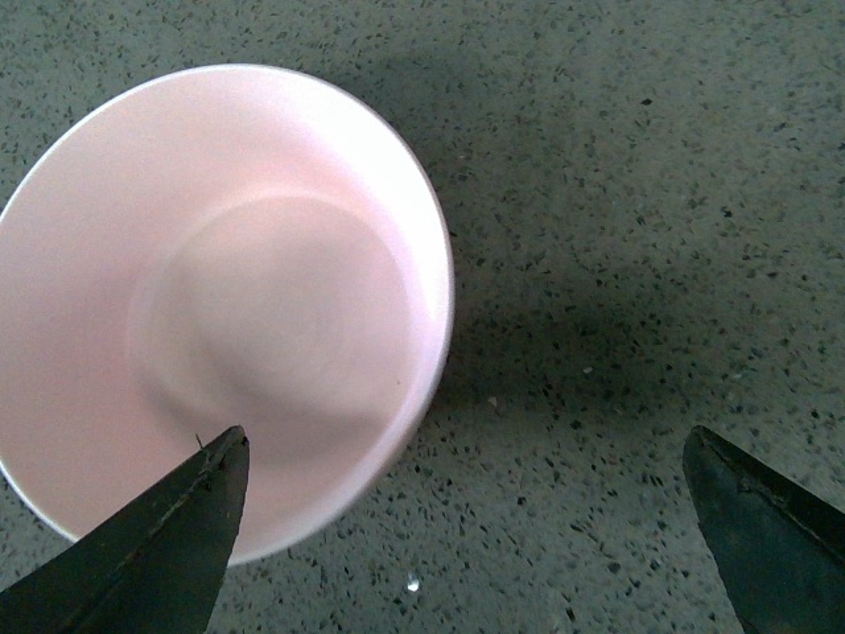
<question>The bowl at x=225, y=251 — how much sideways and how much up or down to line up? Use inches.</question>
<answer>Left: 2.8 inches, up: 0.2 inches.</answer>
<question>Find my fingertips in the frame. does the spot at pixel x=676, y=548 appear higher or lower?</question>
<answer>Lower.</answer>
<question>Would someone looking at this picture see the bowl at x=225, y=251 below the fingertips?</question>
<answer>No.</answer>
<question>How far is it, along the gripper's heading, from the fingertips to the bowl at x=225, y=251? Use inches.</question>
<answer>3.2 inches.</answer>
